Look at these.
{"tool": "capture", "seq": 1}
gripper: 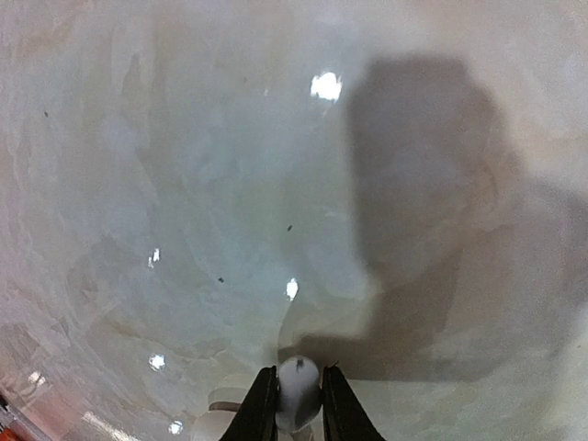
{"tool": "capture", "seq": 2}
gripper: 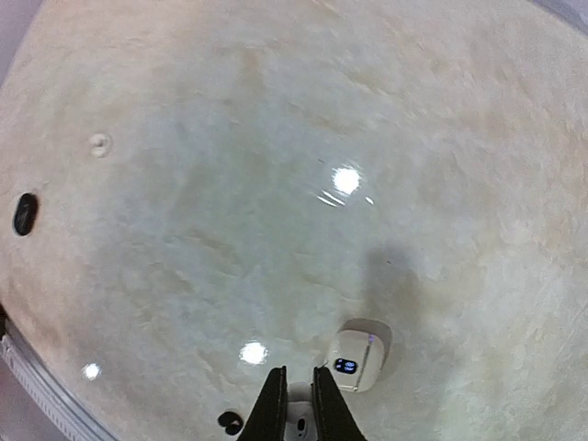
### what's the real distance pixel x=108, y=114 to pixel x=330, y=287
~314 mm

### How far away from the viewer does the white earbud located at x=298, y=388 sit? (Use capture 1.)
~82 mm

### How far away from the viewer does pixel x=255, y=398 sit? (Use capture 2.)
~268 mm

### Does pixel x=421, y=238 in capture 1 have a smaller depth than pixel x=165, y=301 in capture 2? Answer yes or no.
yes

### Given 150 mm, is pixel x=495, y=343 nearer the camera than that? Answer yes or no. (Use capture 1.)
yes

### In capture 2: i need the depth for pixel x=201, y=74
~285 mm

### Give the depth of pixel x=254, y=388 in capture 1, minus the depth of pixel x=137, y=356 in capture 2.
-222 mm

